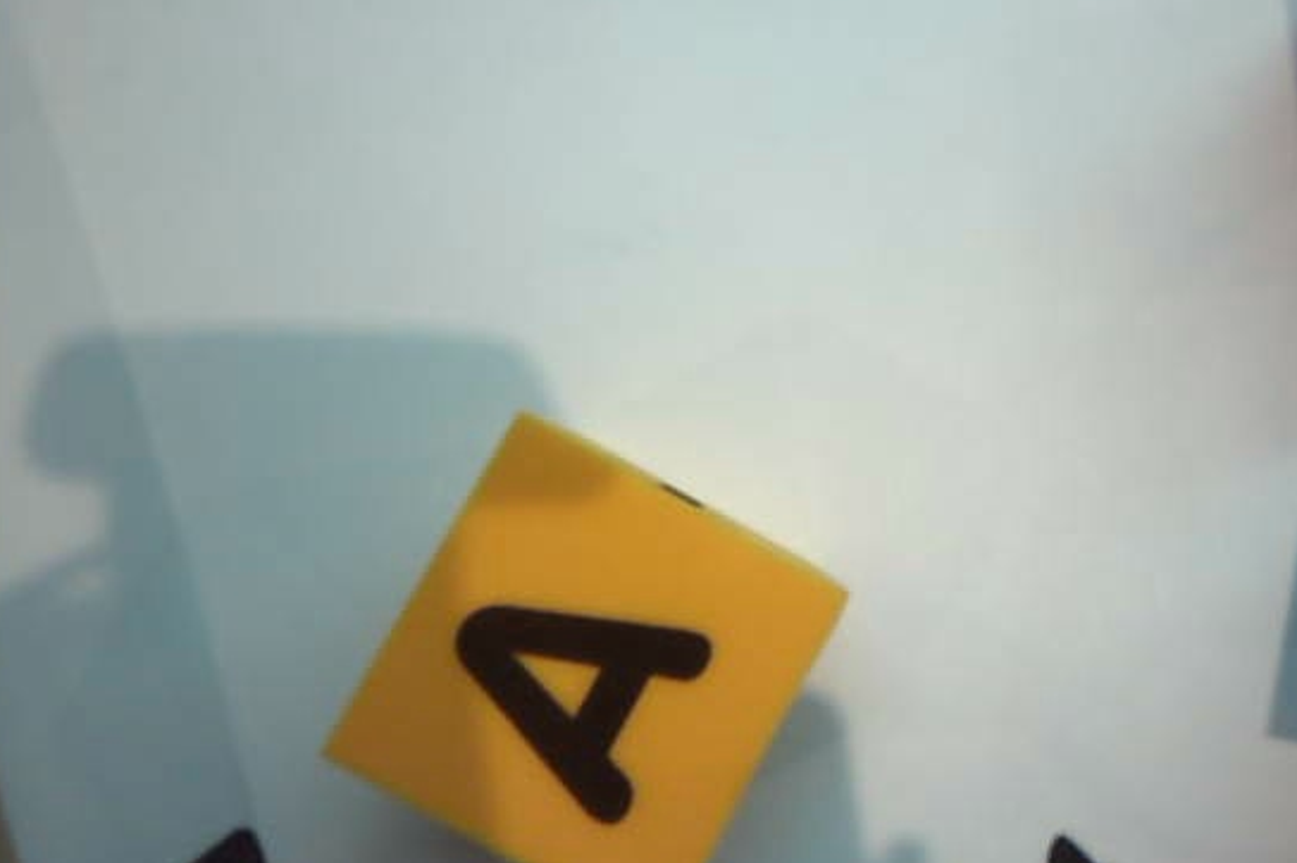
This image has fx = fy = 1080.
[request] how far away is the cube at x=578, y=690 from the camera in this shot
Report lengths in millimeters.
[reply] 136 mm.
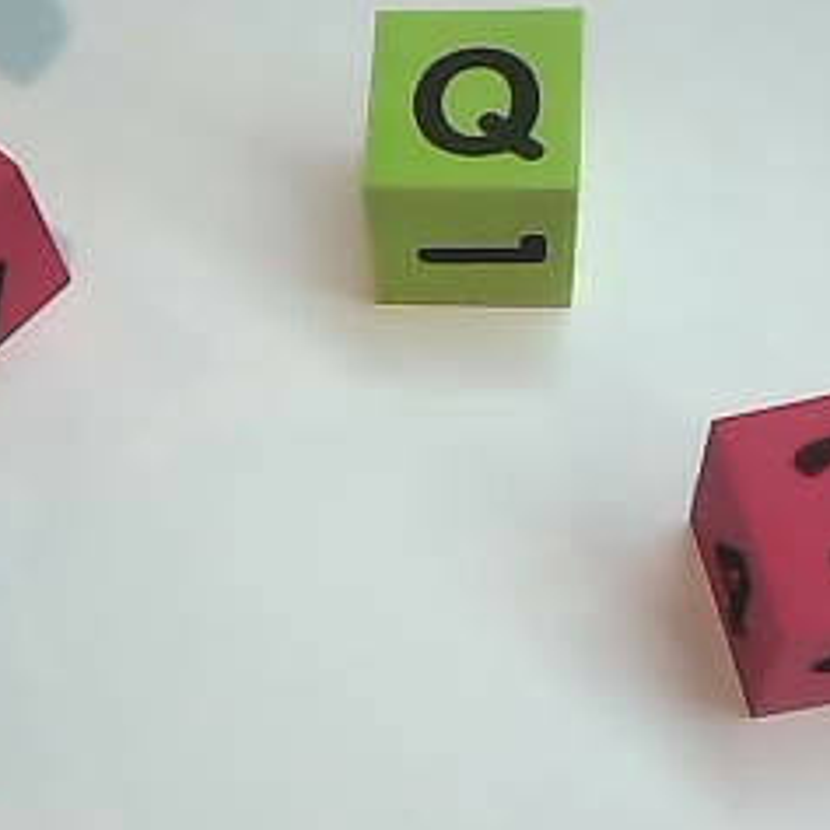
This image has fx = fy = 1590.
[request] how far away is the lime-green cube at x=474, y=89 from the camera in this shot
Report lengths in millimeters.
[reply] 372 mm.
